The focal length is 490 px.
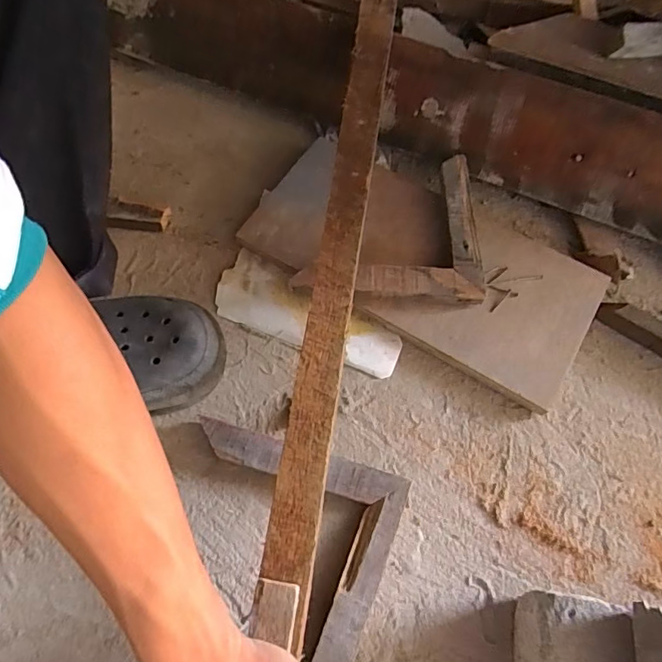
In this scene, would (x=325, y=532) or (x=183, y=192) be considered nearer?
(x=325, y=532)

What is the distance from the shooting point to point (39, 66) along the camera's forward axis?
28.4cm

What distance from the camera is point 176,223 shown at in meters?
0.571

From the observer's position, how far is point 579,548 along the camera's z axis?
0.441 m

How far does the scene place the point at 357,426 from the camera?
482mm

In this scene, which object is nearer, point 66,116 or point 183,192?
point 66,116

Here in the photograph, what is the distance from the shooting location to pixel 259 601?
342mm

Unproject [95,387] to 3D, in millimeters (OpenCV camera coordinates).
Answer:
(-111, 27, 233)

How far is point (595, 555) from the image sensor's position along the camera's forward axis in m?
0.439

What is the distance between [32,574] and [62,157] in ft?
1.124

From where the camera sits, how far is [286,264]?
0.547 m

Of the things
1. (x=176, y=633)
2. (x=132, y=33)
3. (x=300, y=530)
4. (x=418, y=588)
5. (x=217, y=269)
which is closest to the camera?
(x=176, y=633)

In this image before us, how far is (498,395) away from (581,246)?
0.714ft

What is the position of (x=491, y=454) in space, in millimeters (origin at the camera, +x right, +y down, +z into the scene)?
(155, 118, 475)

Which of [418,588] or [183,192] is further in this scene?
[183,192]

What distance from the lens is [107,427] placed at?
9.38 inches

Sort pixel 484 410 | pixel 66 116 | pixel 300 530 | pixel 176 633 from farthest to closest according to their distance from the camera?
pixel 484 410, pixel 300 530, pixel 66 116, pixel 176 633

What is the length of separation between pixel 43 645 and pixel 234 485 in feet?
0.621

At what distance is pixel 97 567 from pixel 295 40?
59.7cm

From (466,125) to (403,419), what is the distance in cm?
35.4

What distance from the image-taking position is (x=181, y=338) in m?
0.436

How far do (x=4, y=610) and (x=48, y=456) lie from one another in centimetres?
28.7

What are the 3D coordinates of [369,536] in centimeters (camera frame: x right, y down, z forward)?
(3.3, 17.6, 42.2)
